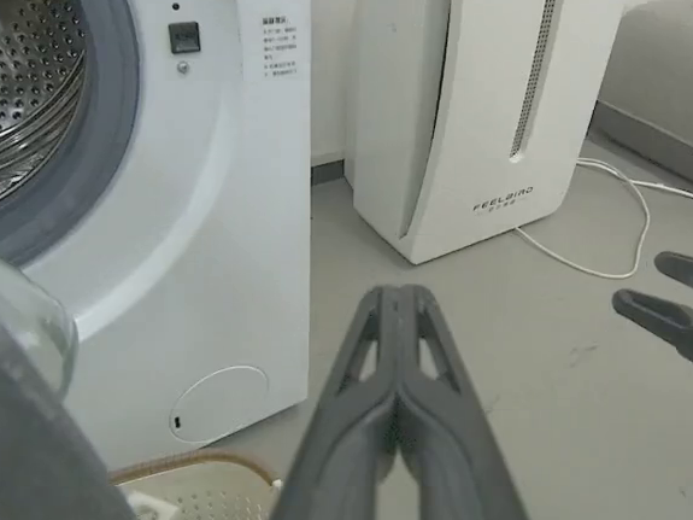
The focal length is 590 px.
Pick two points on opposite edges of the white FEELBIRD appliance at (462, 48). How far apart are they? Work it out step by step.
Actual span ≈ 39.9 cm
Edge pixels: (356, 39), (605, 62)
Span in the image = √((605 − 356)² + (62 − 39)²) = 250 px
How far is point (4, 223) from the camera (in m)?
0.442
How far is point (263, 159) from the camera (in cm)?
51.0
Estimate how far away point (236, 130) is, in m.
0.486
